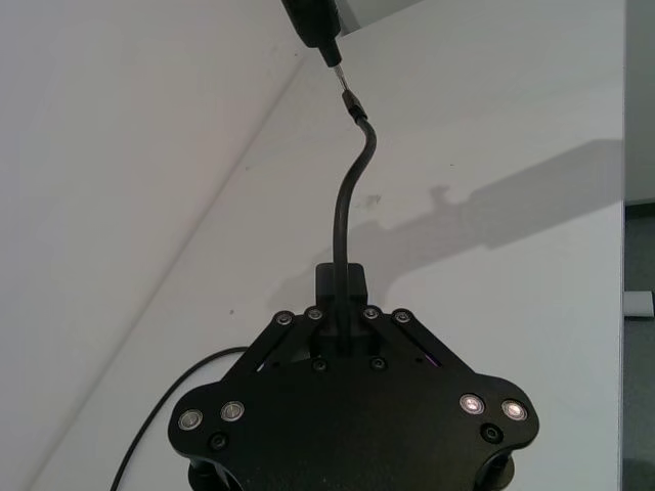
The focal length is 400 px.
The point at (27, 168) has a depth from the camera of 46.3 cm.
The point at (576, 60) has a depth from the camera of 44.9 cm.
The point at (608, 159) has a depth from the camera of 34.5 cm.
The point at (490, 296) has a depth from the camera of 31.1 cm.
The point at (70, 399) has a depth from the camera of 46.3 cm.
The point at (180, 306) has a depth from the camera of 51.4 cm.
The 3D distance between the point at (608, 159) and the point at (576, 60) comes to 17.4 cm.
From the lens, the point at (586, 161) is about 35.2 cm away.
